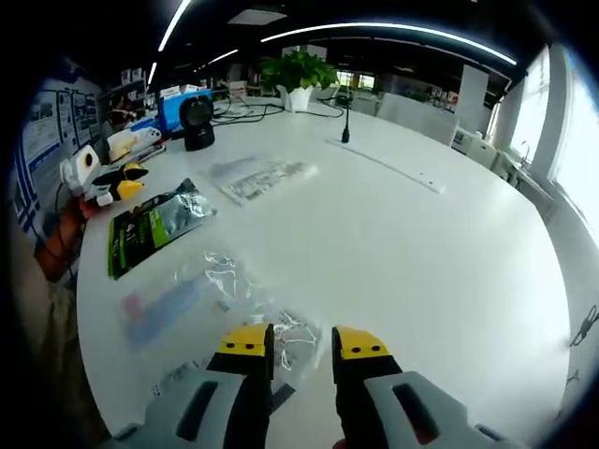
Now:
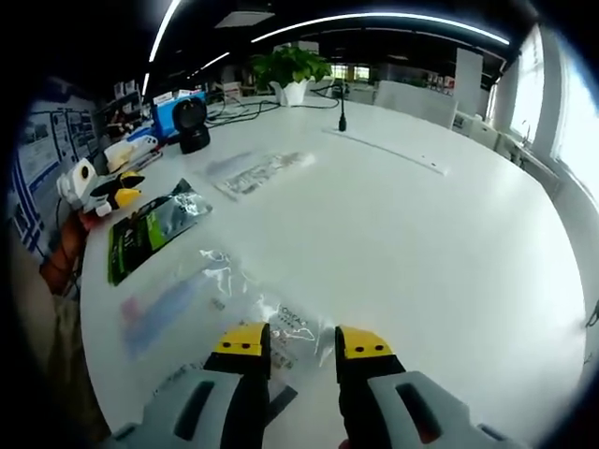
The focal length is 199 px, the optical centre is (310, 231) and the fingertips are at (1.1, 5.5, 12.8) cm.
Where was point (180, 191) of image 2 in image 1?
[184, 190]
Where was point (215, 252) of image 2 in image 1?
[220, 255]
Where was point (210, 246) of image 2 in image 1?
[214, 248]
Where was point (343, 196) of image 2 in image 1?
[344, 210]
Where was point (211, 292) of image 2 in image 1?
[215, 295]
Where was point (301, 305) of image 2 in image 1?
[301, 309]
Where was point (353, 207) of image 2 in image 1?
[353, 221]
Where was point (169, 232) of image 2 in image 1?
[173, 231]
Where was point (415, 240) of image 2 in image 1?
[409, 255]
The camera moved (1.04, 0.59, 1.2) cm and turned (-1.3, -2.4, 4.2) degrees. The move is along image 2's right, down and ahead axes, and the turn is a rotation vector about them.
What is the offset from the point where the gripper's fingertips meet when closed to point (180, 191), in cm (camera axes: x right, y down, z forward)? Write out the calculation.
Same point in image 1: (184, 190)
Lens distortion: too large to triangulate
Depth by eye: about 24.4 cm
Right of the camera: about -19.4 cm
Down from the camera: about -5.9 cm
From the fingertips = (right, down, depth) - fingertips = (-19.4, -5.9, 24.4) - (1.1, 5.5, 12.8) = (-20.5, -11.4, 11.6) cm
Would closing now pinch that exact spot? no
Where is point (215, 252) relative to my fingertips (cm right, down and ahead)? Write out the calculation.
Same point in image 1: (220, 255)
Lens distortion: small
With the camera's turn undone = (220, 255) rotated by (1.3, 2.4, -4.2) degrees = (232, 256)
Shift in x = 232 - 215 = 17 px
Pixels from centre = 232 - 310 = -78 px
Depth = (focal length * move right - pixels from centre * move ahead) / shift = (199 * 1.04 - (-78) * 1.2) / 17 = (206.96 - (-93.6)) / 17 = 300.56 / 17 = 17.7 cm
Right of the camera: about -9.2 cm
Down from the camera: about 2.1 cm
From the fingertips = (right, down, depth) - fingertips = (-9.2, 2.1, 17.7) - (1.1, 5.5, 12.8) = (-10.3, -3.4, 4.9) cm
Would closing now pinch that exact spot? no
